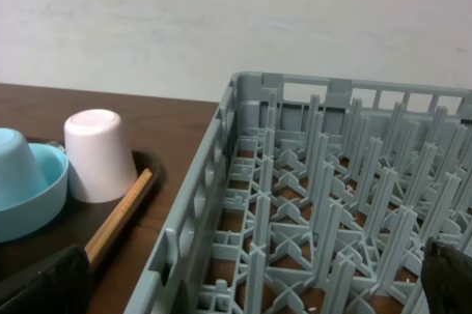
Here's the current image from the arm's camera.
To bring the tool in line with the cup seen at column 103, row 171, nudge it left.
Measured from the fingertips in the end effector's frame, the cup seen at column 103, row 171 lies 15.2 cm to the left, 9.3 cm down and 23.3 cm forward.
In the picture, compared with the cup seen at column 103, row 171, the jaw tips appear lower.
